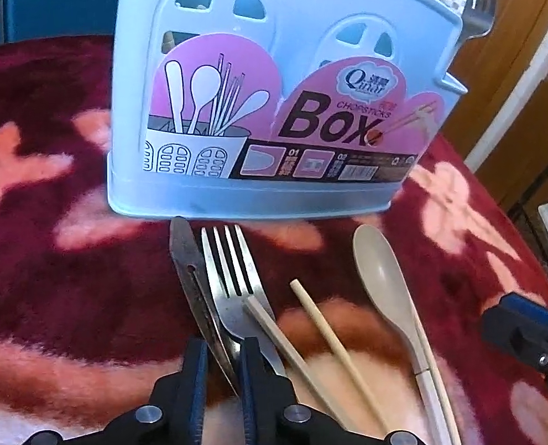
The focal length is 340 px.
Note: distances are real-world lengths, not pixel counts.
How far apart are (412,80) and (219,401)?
16.4 cm

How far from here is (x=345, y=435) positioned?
68 millimetres

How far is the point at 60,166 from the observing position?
167mm

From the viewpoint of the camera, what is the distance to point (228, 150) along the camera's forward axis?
0.15m

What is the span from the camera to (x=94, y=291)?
0.393ft

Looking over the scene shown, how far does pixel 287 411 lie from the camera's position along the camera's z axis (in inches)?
2.93

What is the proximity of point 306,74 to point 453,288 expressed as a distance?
15.8cm

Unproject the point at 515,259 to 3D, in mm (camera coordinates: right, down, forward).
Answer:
(231, 27, 264)

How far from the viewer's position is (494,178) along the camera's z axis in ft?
4.14

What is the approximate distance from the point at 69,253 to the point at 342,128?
0.14 meters

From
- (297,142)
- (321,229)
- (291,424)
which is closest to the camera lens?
(291,424)

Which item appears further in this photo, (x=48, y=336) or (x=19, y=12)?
(x=19, y=12)

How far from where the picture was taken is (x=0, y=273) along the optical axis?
10.8cm

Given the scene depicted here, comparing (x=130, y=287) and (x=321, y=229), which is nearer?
(x=130, y=287)

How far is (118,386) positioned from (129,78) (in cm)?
11.3

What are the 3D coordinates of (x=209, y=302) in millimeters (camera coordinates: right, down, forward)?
(-25, 31, 130)

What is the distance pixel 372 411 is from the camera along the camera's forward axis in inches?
4.80

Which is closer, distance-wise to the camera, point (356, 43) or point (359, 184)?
point (356, 43)

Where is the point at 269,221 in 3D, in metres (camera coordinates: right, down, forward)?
(-0.002, 0.000, 0.182)

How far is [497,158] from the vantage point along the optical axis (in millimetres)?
1254

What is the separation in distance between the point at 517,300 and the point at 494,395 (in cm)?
5.6

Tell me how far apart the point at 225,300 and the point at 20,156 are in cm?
15.4

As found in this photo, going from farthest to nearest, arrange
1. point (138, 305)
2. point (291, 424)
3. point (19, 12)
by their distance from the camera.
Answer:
point (19, 12) > point (138, 305) > point (291, 424)
